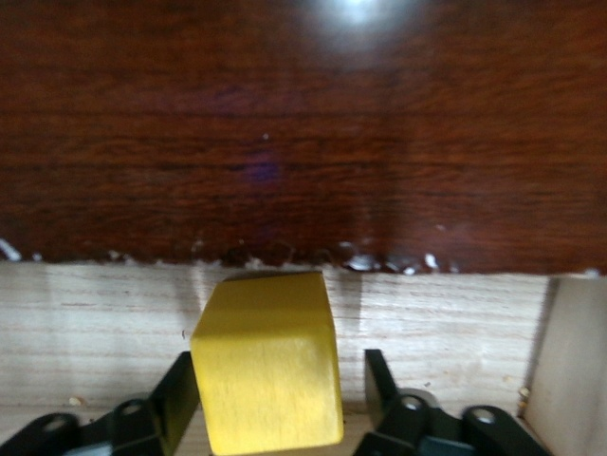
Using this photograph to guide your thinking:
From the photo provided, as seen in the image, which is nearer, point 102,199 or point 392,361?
point 102,199

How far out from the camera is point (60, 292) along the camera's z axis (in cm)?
16.4

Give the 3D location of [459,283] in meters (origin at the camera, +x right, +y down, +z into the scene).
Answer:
(0.071, 0.025, 0.169)

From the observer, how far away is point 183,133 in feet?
0.217

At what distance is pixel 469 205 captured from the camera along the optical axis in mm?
71

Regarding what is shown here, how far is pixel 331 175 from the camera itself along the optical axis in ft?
0.226

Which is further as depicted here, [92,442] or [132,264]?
[92,442]

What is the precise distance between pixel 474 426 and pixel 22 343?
7.53 inches

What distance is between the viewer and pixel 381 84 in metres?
0.065

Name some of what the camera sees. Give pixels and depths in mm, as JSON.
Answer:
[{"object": "pale drawer floor", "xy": [447, 332], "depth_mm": 175}, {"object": "dark box", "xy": [304, 133], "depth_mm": 67}, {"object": "yellow block", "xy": [268, 358], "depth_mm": 117}]

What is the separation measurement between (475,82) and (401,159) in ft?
0.061

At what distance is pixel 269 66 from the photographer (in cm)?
6.4

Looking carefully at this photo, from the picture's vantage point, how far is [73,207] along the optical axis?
69 mm

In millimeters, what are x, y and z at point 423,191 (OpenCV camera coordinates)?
(23, -7, 70)

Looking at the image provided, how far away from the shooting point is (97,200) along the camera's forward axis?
0.069 metres

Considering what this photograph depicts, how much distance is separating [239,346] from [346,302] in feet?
0.222

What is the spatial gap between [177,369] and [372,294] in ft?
0.288

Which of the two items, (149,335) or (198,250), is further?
(149,335)
